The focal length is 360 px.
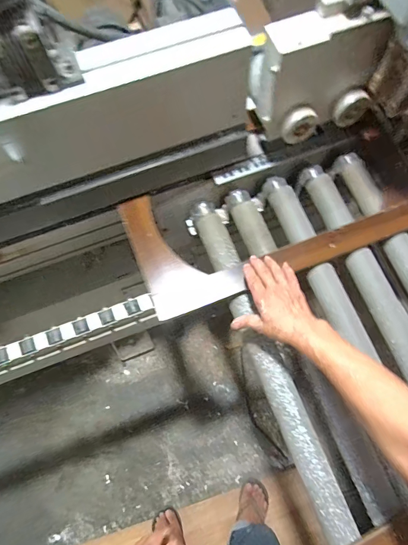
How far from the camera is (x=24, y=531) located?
4.249 feet

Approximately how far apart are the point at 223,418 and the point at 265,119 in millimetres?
1153

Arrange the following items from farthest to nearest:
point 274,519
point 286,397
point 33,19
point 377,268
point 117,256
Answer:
point 274,519
point 117,256
point 377,268
point 286,397
point 33,19

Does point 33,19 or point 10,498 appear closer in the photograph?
point 33,19

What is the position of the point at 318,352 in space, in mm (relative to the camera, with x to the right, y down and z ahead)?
(158, 111, 476)

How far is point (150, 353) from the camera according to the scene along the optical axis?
152.3 centimetres

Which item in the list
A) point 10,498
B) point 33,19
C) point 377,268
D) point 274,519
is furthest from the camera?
point 10,498

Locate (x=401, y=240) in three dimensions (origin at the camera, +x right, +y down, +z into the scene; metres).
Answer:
(0.385, -0.061, 0.689)

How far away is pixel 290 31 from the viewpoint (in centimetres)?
55.9

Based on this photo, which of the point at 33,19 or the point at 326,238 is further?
the point at 326,238

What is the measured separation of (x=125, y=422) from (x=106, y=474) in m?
0.205

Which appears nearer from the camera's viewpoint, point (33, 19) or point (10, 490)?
point (33, 19)

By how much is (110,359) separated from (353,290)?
1.154 metres

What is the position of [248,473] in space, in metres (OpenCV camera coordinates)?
(0.176, 0.795, 1.327)

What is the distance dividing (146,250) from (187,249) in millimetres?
205

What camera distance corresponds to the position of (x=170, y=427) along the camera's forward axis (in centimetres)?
141.2

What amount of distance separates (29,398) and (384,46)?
1607 millimetres

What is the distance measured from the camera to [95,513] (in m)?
1.298

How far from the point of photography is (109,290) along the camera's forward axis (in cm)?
108.6

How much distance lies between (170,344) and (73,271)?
0.602 metres

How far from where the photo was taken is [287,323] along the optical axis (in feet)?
1.728

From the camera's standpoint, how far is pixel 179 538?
113.1cm

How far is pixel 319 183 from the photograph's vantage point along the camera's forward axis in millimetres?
747
